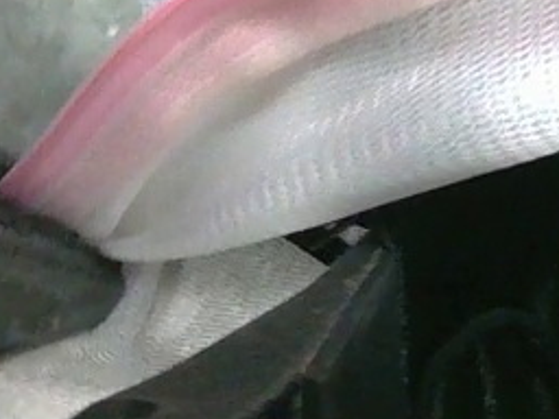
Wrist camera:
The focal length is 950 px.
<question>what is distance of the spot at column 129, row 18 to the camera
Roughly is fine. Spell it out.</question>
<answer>six inches</answer>
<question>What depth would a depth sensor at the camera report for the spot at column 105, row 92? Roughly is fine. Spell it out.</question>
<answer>five inches</answer>
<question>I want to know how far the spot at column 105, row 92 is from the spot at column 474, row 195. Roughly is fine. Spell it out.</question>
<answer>two inches</answer>
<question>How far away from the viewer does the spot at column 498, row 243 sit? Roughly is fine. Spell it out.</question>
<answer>five inches</answer>
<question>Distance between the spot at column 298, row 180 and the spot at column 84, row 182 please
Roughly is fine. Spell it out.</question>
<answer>one inch</answer>
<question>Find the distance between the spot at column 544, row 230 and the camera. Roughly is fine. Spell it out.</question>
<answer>five inches</answer>
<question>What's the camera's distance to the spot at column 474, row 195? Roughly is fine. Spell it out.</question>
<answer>five inches</answer>
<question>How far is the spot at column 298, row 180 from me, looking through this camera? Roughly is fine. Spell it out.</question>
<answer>five inches</answer>
